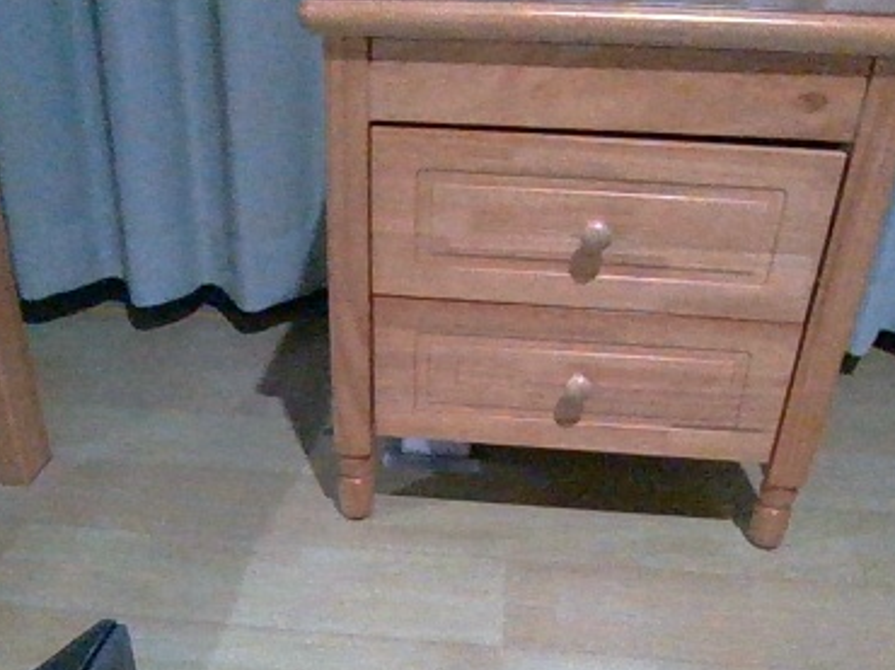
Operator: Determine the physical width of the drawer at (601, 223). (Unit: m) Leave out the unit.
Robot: 0.137
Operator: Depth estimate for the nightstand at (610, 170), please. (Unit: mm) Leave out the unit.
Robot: 760
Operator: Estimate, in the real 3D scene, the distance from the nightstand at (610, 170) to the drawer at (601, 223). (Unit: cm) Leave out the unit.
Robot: 4.2
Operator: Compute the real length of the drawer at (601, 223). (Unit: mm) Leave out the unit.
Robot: 362
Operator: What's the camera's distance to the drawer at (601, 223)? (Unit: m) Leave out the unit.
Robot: 0.780
